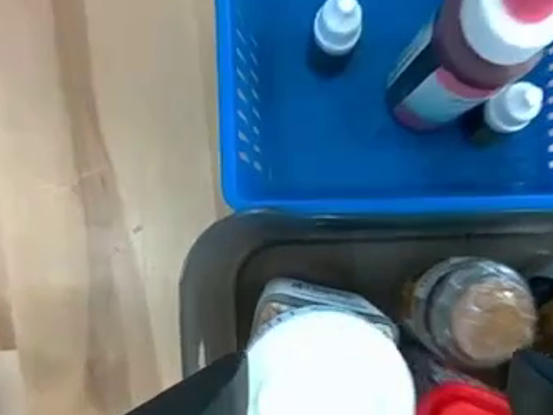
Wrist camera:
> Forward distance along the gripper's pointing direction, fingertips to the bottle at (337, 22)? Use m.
About 0.11 metres
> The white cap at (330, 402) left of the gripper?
Yes
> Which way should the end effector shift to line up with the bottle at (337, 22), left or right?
Left
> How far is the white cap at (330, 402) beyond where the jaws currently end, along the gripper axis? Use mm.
About 16 millimetres
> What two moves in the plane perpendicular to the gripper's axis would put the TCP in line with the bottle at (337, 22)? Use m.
0.01 metres to the left, 0.08 metres up
